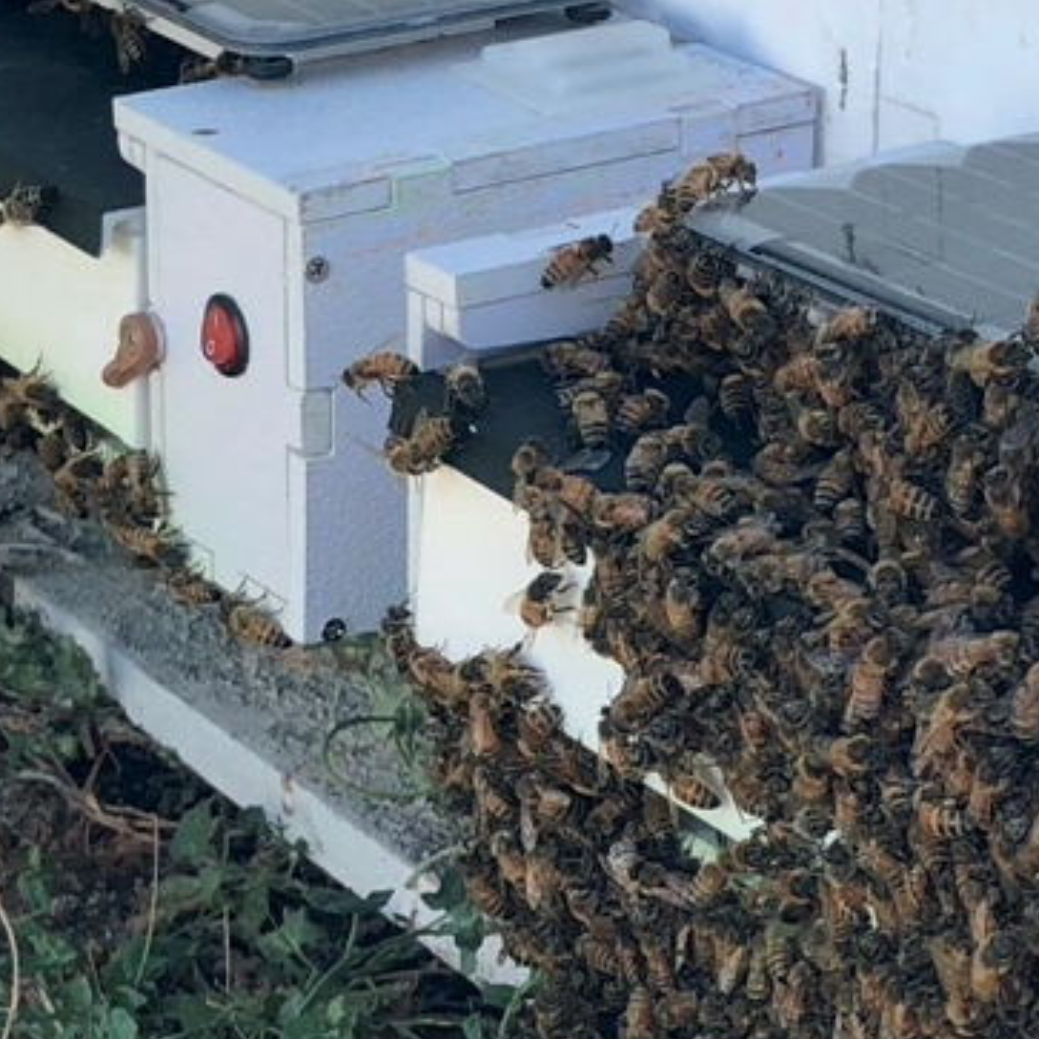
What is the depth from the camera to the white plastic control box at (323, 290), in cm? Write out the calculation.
Edges: (120, 141), (819, 141)
Physical span across the line of sight ≈ 16.1 cm
Apparent span = 819 − 120 = 699 px
Focal length ≈ 2660 px
Depth = focal length × physical span ÷ apparent span = 2660 × 16.1 ÷ 699 = 61.3 cm
